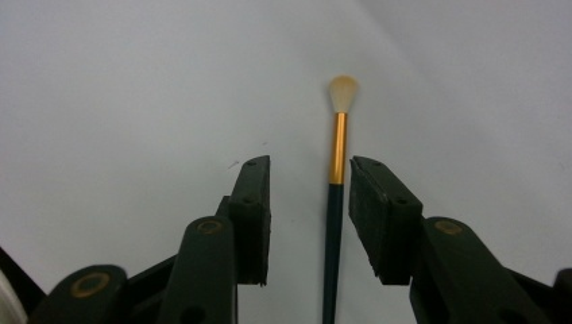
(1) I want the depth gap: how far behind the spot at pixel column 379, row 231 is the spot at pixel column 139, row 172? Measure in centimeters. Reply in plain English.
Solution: by 7.3 centimeters
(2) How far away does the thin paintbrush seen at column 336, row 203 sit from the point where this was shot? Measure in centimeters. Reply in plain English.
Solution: Around 14.8 centimeters.
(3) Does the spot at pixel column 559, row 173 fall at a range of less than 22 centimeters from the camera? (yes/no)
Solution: yes
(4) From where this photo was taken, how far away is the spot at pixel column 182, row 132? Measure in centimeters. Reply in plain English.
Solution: I'd estimate 14.9 centimeters.
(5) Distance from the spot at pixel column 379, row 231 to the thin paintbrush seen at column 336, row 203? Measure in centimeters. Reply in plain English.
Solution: About 7.1 centimeters apart.
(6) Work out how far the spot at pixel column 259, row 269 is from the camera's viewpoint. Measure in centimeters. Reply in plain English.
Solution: It's 7.6 centimeters away.
